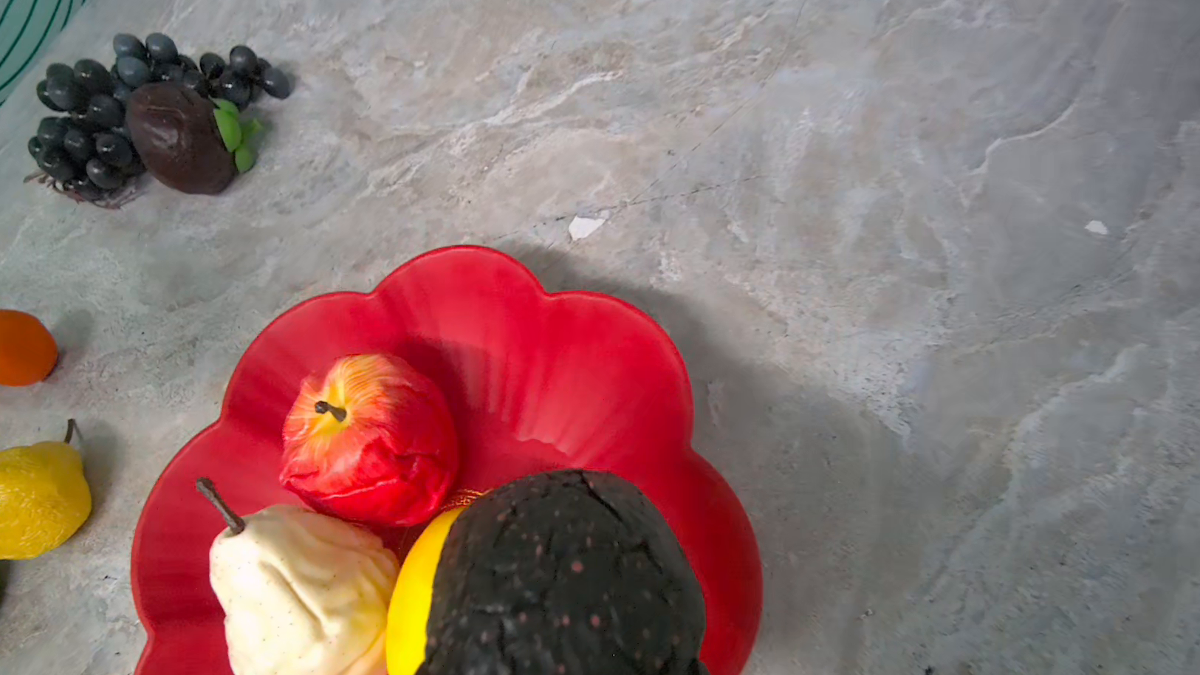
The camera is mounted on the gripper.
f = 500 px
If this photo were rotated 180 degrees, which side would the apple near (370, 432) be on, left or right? right
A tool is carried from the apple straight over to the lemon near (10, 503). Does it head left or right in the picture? left
